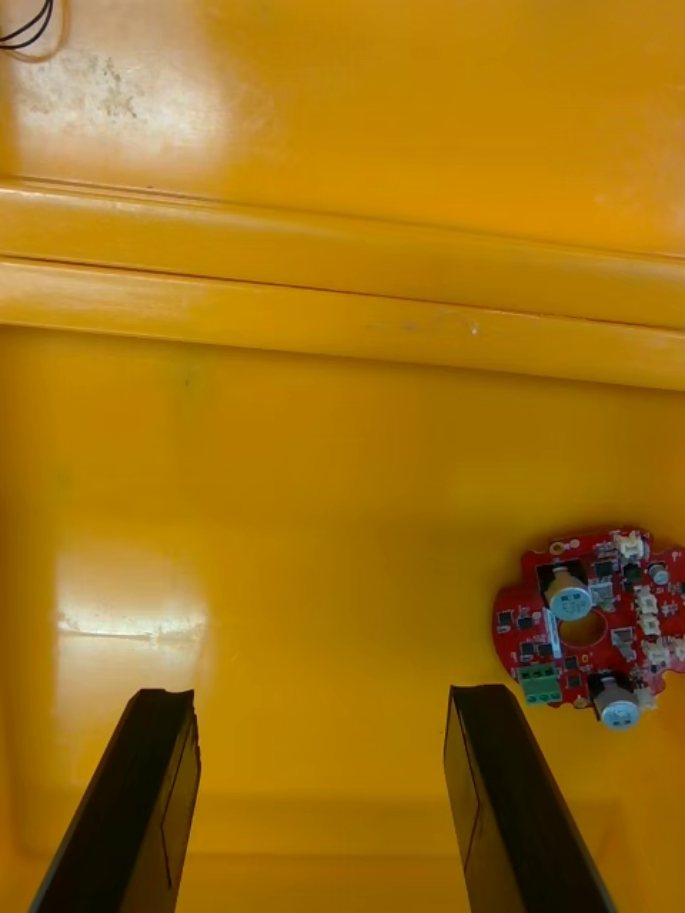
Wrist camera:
Tell me how far into the scene the small green terminal block @ (535, 682) sits, measured from the camera. Give it in millimeters. Roughly is fine. 244 millimeters
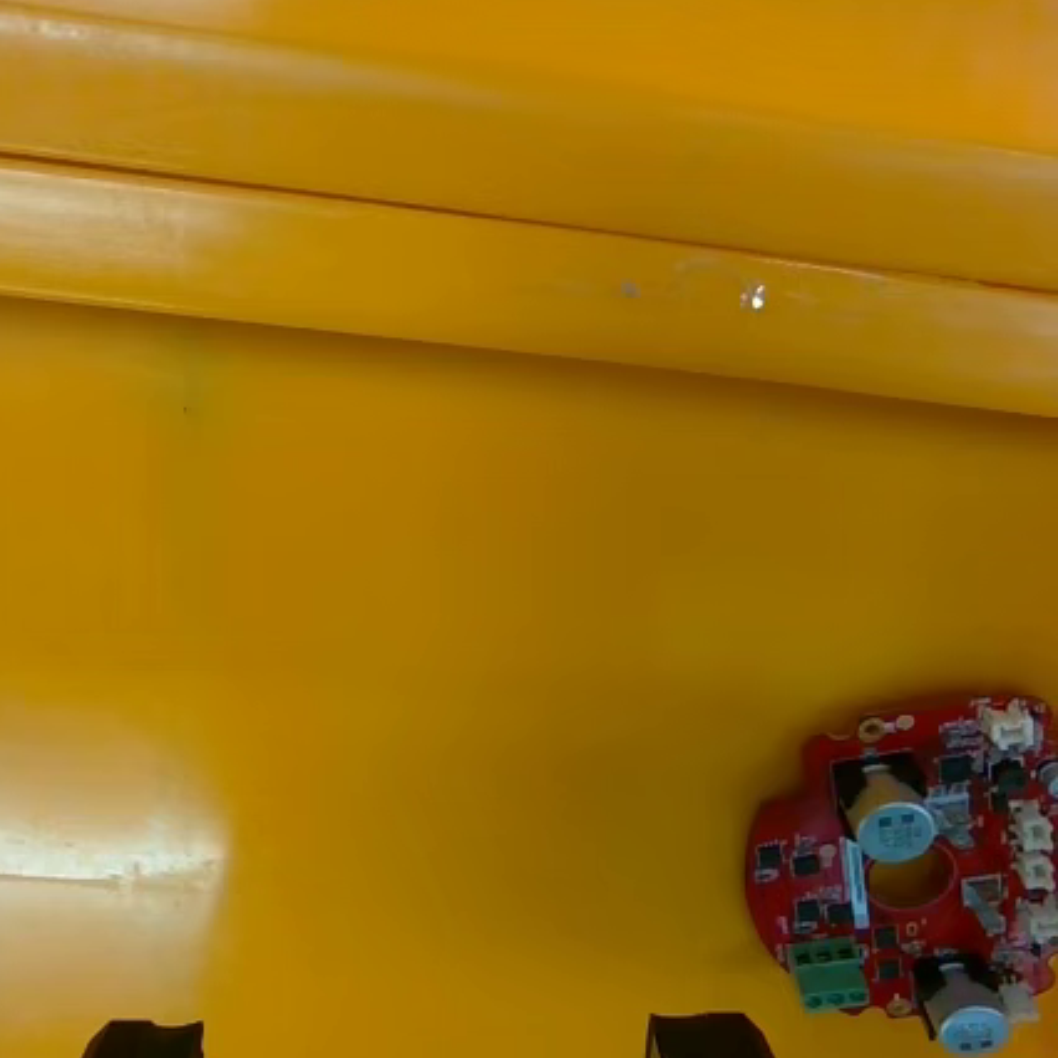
Tell me how far into the scene the circuit board @ (972, 810) sits, measured from the camera. Give it in millimeters. Roughly is fine. 218 millimeters
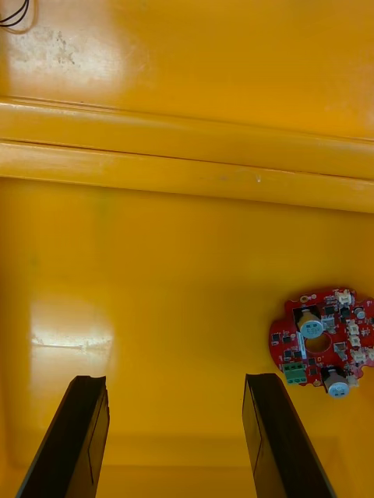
Tell me how far into the scene the small green terminal block @ (292, 372) sits, measured from the camera. Give it in millimeters. Roughly is fine. 242 millimeters
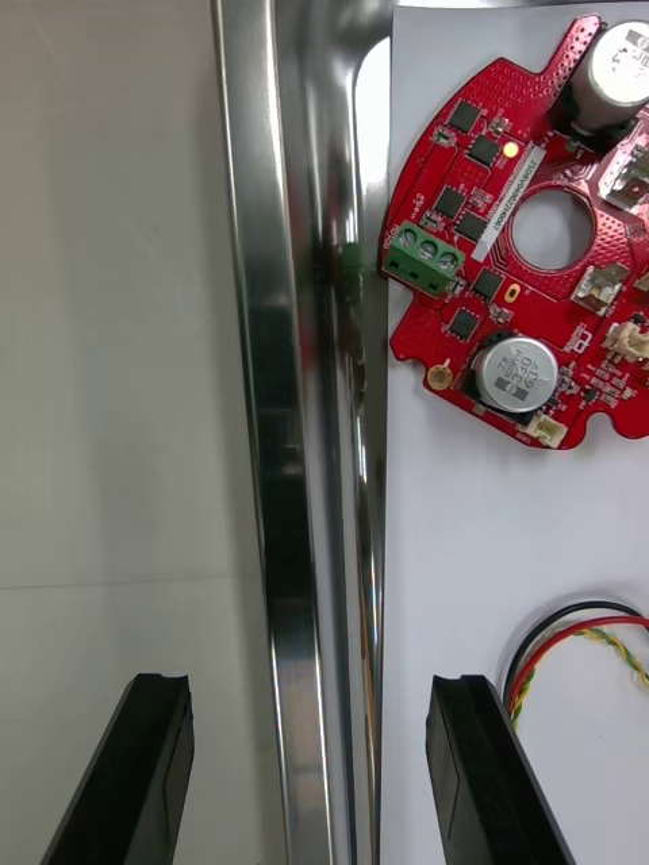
Tell me how far into the scene the red circuit board @ (514, 106) sits, measured from the camera. Give it in millimeters. Roughly is fine. 119 millimeters
